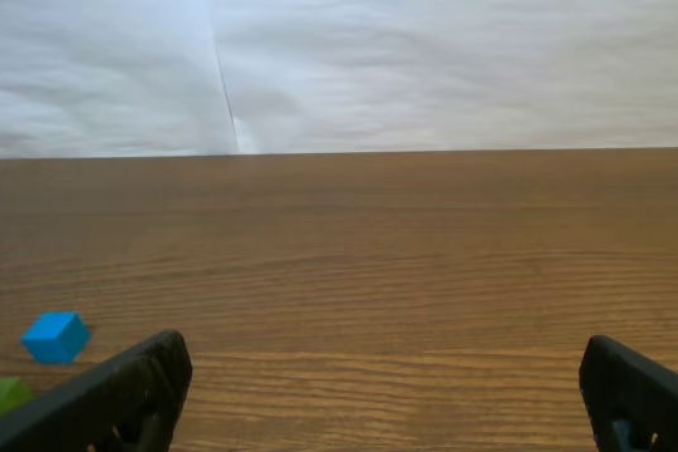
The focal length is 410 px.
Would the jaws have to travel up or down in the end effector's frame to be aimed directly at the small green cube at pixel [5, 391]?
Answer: Down.
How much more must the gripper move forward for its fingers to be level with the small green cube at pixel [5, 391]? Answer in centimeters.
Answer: Approx. 10.1cm.
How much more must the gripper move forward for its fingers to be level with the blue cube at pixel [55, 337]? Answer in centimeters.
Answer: Approx. 14.9cm.
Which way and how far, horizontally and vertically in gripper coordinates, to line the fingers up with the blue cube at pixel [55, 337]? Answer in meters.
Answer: 0.243m left / 0.137m down.
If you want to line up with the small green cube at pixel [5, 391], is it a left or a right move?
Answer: Left.
